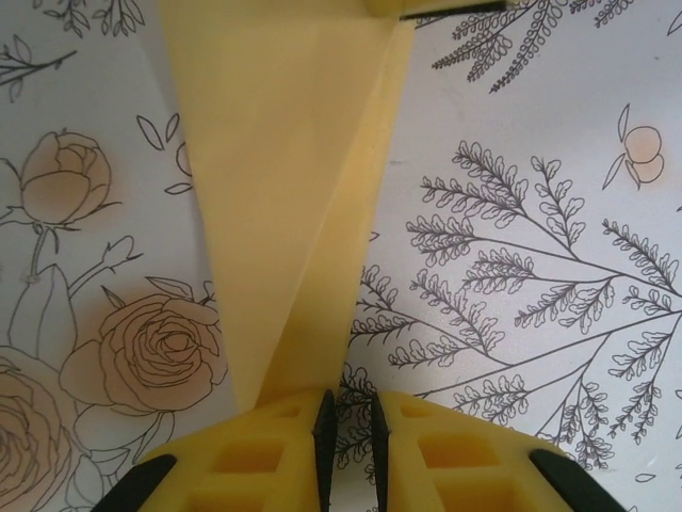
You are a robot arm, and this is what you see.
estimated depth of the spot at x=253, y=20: 3.1 in
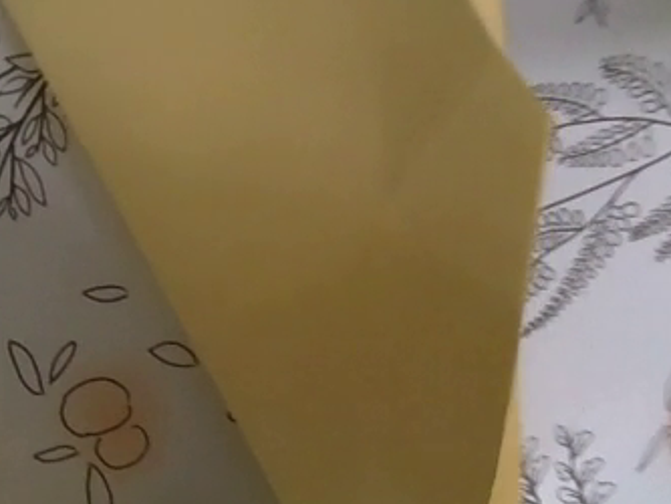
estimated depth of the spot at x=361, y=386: 4.3 in
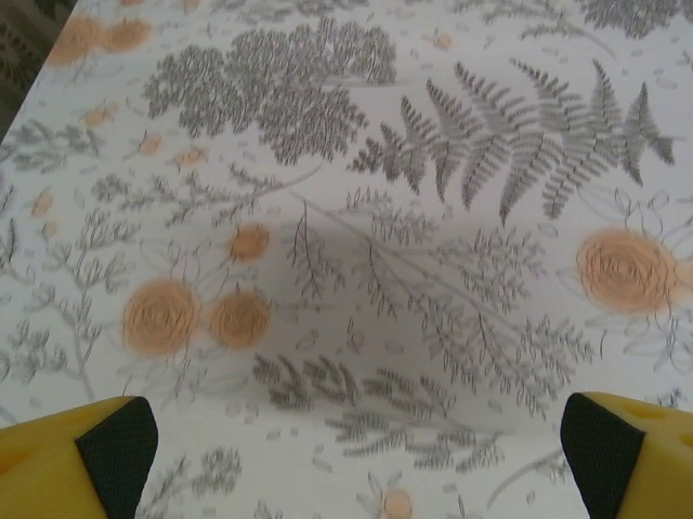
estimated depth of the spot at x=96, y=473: 3.1 in
